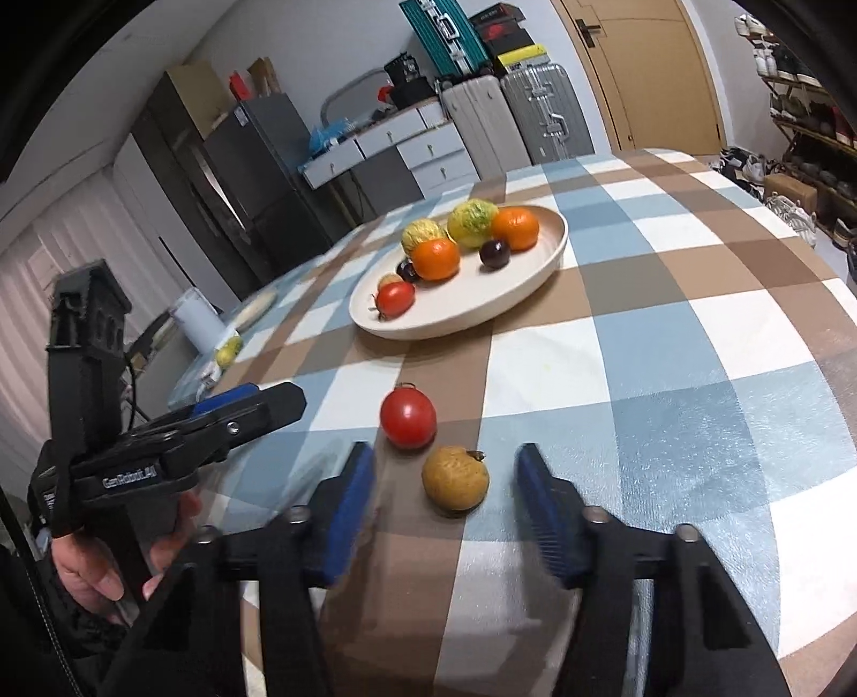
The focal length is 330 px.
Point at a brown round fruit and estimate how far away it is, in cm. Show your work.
Pixel: (453, 470)
Opposite edges: (422, 478), (489, 478)
Apparent size = 489 − 422 = 67 px
Real size ≈ 2.7 cm
Depth = focal length × real size / apparent size = 330 × 2.7 / 67 = 13.3 cm
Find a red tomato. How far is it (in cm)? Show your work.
Pixel: (408, 420)
Opposite edges: (386, 396), (430, 440)
Apparent size = √((430 − 386)² + (440 − 396)²) = 62 px
Real size ≈ 3.1 cm
Depth = focal length × real size / apparent size = 330 × 3.1 / 62 = 16.5 cm
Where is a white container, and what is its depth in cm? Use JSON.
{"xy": [201, 323], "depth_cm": 93.0}
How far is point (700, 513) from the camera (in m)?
0.088
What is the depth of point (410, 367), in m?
0.226
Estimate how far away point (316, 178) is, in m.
1.671
